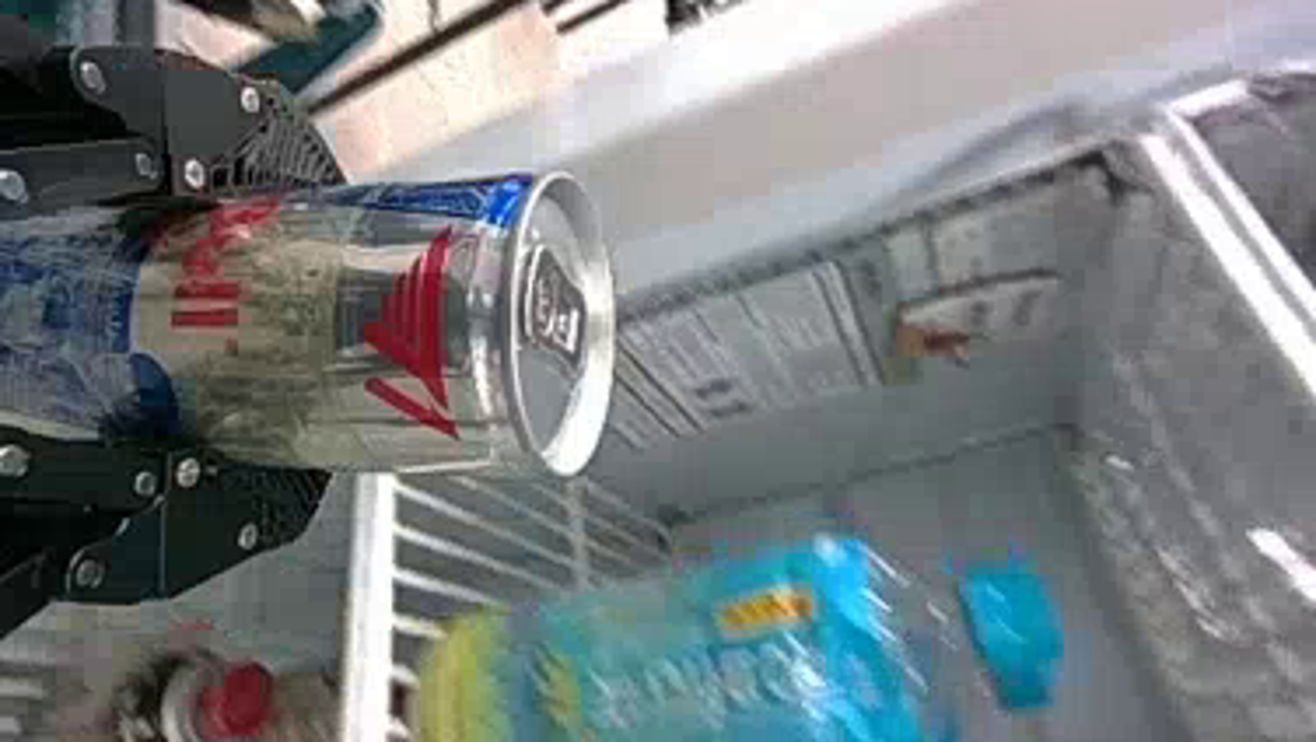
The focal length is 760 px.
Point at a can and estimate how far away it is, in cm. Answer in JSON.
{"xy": [358, 327], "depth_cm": 12.0}
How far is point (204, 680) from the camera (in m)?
0.374
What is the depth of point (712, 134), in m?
0.245
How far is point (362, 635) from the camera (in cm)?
25.7
